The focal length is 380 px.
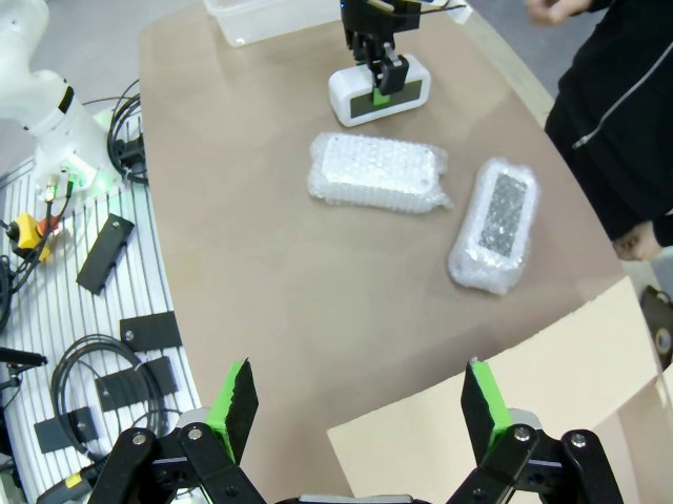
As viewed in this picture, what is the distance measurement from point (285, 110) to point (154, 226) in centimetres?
32.1

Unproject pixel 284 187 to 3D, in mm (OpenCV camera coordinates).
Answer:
(-69, -96, 494)

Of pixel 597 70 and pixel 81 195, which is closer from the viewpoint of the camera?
pixel 597 70

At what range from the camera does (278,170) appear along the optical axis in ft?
1.650

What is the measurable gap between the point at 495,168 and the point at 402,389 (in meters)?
0.291

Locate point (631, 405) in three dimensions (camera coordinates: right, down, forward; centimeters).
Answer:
(39.3, 19.5, 37.0)

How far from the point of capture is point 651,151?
0.422 meters

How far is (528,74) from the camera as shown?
1.713 metres

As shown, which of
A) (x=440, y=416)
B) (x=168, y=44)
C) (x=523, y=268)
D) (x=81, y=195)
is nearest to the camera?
(x=440, y=416)

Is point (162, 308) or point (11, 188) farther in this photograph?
point (11, 188)

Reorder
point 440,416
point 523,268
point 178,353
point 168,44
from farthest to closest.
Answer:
1. point 168,44
2. point 178,353
3. point 523,268
4. point 440,416

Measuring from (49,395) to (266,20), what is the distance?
0.779m

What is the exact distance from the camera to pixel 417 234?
0.469 metres

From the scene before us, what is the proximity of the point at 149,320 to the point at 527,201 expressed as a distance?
589 mm

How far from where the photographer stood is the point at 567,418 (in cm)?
28.6

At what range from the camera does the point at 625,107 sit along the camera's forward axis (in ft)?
1.431

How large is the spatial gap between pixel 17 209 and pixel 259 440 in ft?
2.538

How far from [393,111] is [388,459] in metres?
0.452

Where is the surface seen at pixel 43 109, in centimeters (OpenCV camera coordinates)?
(-49.9, -25.6, 47.4)

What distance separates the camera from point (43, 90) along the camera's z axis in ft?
1.484

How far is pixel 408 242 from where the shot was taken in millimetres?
466

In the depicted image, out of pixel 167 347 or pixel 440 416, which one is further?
pixel 167 347

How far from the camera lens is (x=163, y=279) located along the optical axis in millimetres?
607
